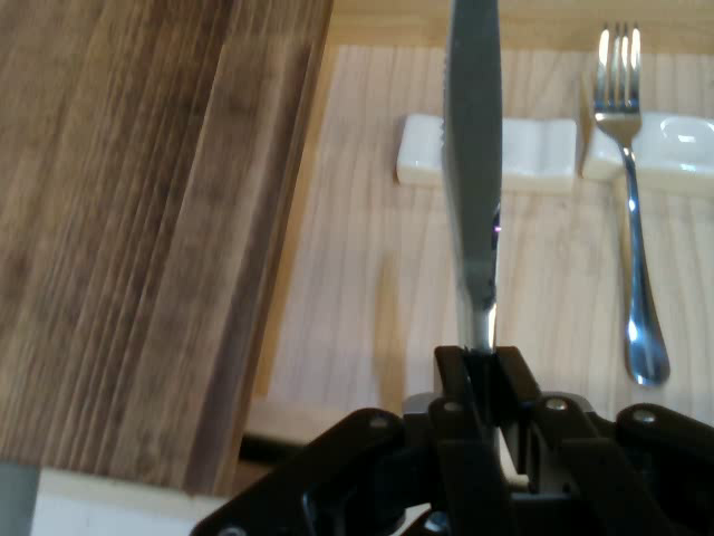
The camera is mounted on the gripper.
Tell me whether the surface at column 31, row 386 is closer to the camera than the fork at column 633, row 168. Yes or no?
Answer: yes
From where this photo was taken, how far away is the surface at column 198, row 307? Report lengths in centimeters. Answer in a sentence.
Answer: Looking through the camera, the surface at column 198, row 307 is about 30.2cm away.
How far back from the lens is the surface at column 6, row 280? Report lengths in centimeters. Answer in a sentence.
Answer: The z-distance from the camera to the surface at column 6, row 280 is 32.8cm.
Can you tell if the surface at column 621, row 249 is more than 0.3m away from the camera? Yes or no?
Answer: yes
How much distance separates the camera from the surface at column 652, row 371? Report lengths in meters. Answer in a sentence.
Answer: From where the picture was taken, the surface at column 652, row 371 is about 0.363m away.
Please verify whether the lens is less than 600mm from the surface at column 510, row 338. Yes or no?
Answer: yes
